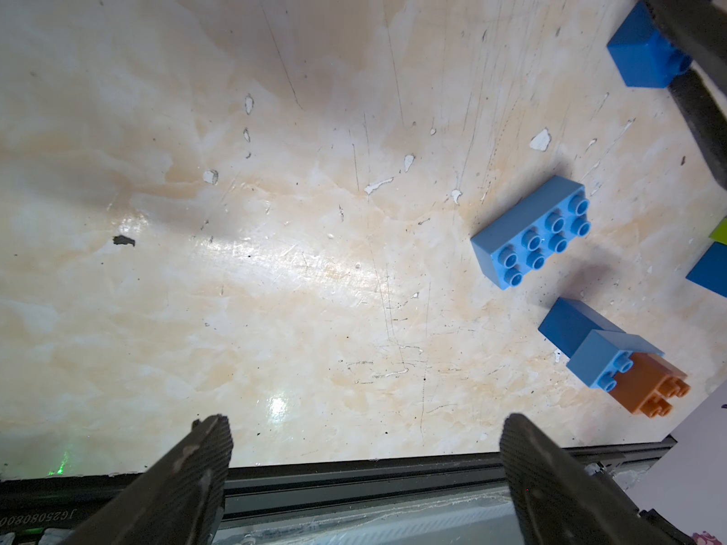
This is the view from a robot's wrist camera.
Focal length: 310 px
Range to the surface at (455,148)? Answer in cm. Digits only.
15.2
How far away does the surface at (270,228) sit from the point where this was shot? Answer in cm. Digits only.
14.1
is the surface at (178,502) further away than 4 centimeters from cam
Yes
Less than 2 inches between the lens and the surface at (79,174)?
No
